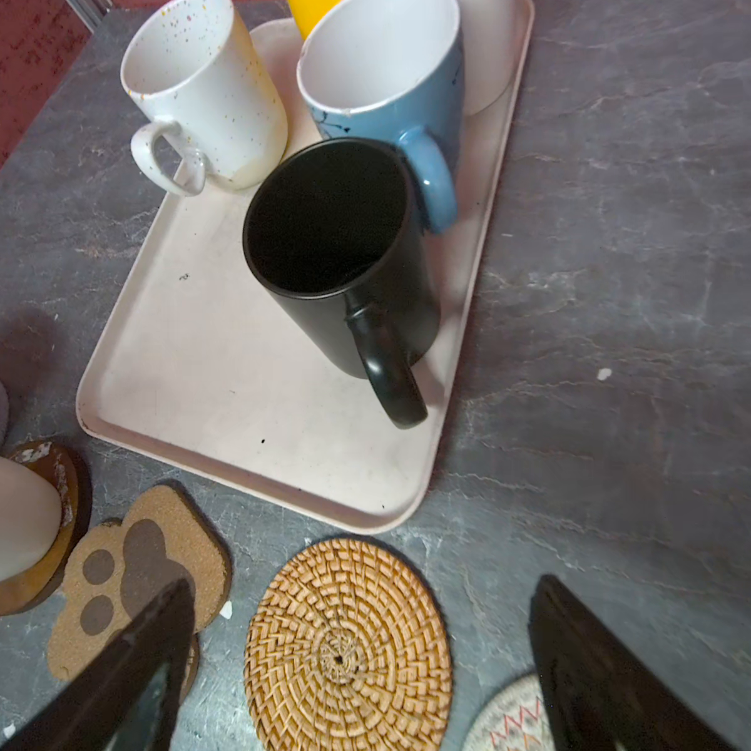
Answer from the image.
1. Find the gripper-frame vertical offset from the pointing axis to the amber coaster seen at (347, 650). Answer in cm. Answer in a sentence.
The up/down offset of the amber coaster seen at (347, 650) from the tool axis, in the gripper's own frame, is 12.6 cm down.
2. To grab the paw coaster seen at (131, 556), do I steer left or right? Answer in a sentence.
Relative to my fingers, the paw coaster seen at (131, 556) is on my left.
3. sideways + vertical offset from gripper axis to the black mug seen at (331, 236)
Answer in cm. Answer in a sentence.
In the gripper's own frame, pointing the fingers straight at the black mug seen at (331, 236) calls for a shift of 1.0 cm left and 4.1 cm up.
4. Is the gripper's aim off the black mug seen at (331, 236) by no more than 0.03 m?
No
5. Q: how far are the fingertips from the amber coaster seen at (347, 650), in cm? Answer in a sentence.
The gap between the jaw tips and the amber coaster seen at (347, 650) is about 14.3 cm.
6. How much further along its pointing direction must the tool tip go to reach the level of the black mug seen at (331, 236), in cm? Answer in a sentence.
Counting only the direction the gripper points, the black mug seen at (331, 236) is ahead of the jaw tips by 18.1 cm.
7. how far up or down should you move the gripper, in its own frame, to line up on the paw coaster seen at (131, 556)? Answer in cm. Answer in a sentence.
The TCP, moving up or down in the gripper frame to center on the paw coaster seen at (131, 556), needs to go 13.2 cm down.
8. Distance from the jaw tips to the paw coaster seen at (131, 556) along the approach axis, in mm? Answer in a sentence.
Along the gripper's pointing direction, the paw coaster seen at (131, 556) lies ahead of the fingertips by 125 mm.
